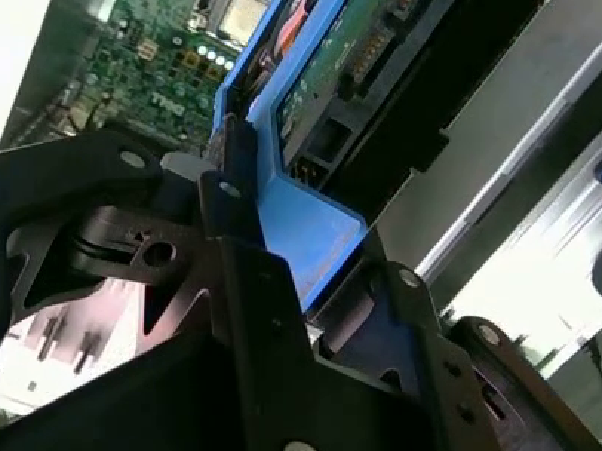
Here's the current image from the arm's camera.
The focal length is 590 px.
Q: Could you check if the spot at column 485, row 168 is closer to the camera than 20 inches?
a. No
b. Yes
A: b
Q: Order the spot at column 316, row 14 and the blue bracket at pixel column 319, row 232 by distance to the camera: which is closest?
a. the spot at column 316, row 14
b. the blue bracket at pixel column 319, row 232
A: b
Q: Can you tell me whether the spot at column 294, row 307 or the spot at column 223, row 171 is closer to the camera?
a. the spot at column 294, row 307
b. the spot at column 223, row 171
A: a
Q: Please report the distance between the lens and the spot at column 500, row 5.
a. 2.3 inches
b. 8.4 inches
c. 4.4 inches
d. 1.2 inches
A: c
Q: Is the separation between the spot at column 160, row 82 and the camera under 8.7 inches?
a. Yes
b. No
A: b
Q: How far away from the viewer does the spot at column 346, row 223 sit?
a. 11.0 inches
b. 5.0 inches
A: b
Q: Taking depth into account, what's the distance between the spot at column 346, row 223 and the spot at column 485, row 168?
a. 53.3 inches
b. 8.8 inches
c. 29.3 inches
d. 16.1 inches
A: b
